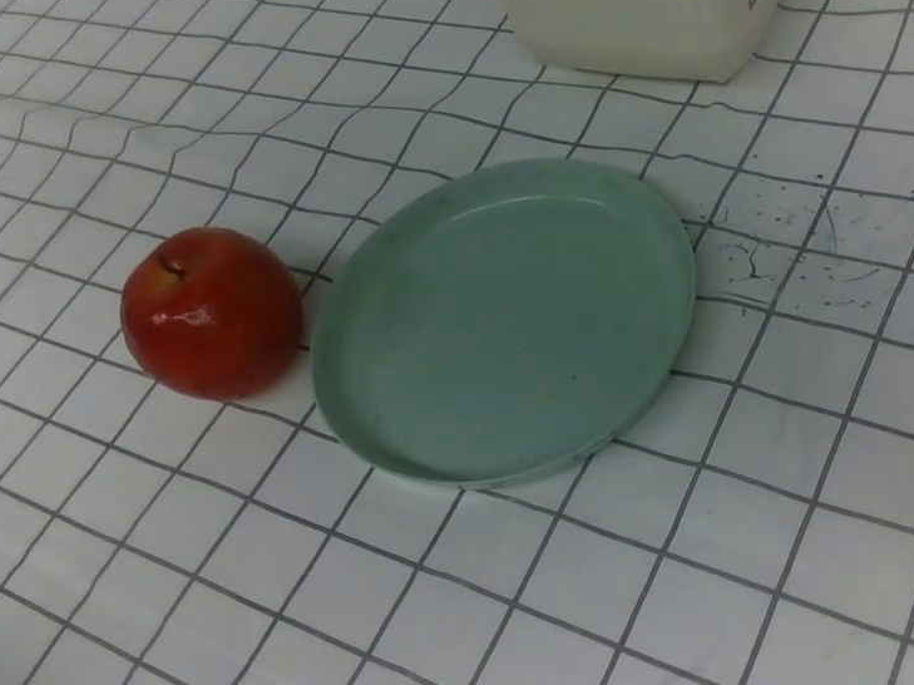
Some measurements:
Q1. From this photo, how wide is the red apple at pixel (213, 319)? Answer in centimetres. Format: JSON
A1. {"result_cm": 8.3}

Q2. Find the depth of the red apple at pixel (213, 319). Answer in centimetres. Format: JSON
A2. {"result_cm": 52.1}

